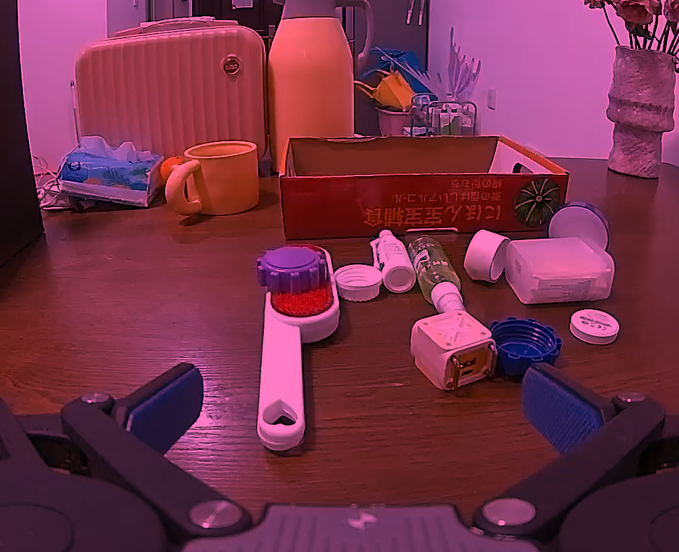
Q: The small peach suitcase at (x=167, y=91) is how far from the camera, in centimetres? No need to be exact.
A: 70
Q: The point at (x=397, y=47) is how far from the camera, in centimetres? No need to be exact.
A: 308
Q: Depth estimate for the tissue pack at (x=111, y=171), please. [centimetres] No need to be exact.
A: 62
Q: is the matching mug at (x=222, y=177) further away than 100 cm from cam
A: nope
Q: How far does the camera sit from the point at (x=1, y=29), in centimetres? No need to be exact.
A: 43
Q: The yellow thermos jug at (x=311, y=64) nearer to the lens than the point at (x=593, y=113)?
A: yep
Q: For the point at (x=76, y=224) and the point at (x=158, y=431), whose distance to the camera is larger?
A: point at (x=76, y=224)
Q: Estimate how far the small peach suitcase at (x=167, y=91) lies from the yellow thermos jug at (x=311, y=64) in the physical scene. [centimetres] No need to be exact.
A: 22
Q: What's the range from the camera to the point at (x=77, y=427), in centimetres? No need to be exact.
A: 8
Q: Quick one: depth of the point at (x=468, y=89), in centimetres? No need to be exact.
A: 238
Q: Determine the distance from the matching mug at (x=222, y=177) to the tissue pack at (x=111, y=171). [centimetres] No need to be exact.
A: 17
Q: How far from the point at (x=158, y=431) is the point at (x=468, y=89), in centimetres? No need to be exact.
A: 257
